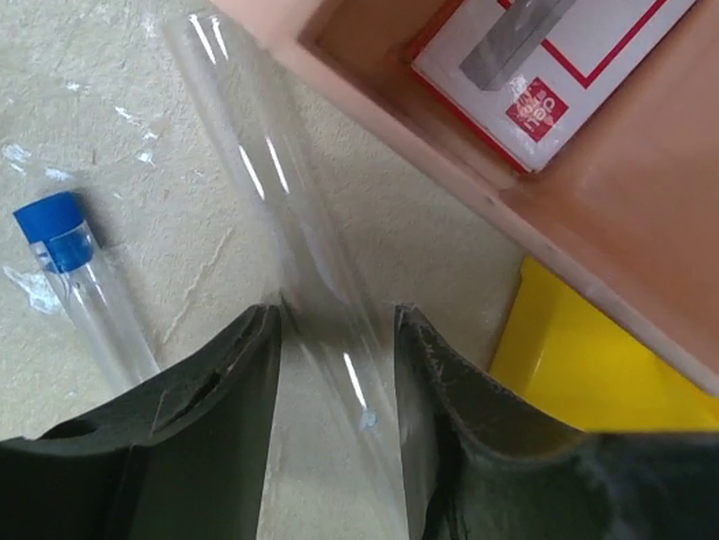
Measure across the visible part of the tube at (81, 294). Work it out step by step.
Physical size ≈ 1.6 cm
Opposite edges: (62, 305), (116, 276)
Size in pixels = √((116 − 62)² + (305 − 276)²) = 61 px
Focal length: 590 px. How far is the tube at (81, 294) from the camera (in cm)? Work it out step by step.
Distance = focal length × physical size / size in pixels = 590 × 1.6 / 61 = 15.5 cm
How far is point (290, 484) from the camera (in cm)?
16.7
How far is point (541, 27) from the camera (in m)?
0.12
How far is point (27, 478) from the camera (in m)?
0.04
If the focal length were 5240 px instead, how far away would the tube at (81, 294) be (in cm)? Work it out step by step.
Distance = focal length × physical size / size in pixels = 5240 × 1.6 / 61 = 137.4 cm
